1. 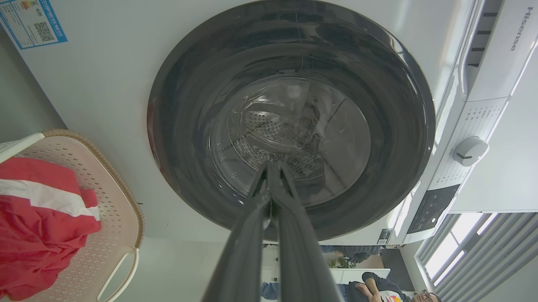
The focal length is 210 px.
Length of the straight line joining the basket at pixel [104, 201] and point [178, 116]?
Approx. 10.3 inches.

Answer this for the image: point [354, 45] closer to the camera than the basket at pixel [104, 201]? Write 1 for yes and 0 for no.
1

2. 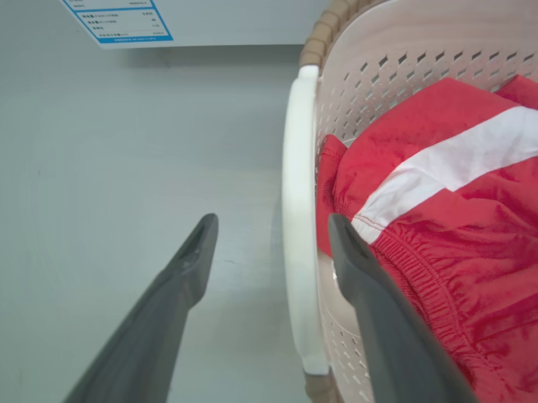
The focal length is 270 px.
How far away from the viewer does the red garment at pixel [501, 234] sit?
Approx. 6.5 inches.

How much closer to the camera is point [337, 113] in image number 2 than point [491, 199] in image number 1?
10.8 inches.

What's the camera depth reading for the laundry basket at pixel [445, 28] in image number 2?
Approx. 5.8 inches.

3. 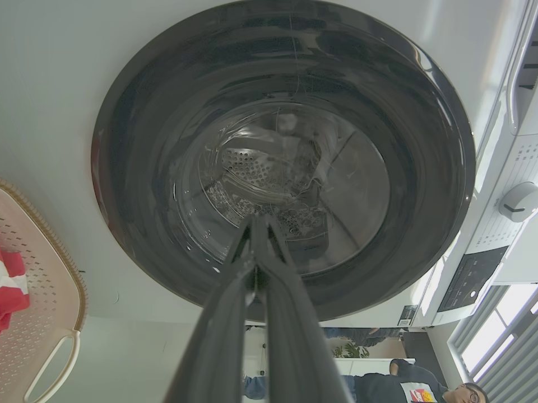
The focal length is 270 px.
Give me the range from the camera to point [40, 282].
Approx. 15.8 inches.

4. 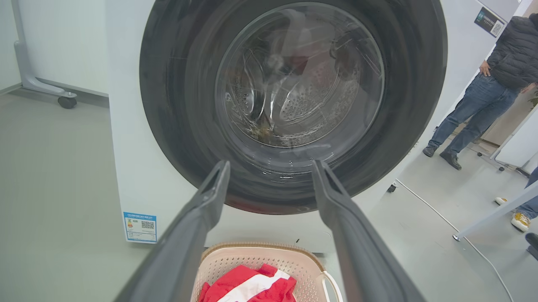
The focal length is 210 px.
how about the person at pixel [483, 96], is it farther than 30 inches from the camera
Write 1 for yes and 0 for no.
1

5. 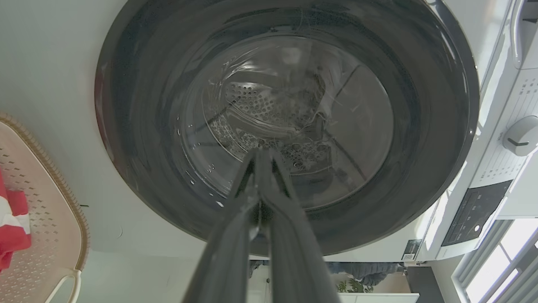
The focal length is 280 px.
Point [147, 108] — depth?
Approx. 13.7 inches.

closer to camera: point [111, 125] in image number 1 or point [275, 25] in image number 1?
Point [275, 25] in image number 1.

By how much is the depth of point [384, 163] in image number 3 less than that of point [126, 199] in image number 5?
5.5 inches.

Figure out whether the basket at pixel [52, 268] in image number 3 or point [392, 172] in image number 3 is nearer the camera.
Point [392, 172] in image number 3.

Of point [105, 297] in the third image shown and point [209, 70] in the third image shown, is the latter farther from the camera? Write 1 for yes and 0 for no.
0

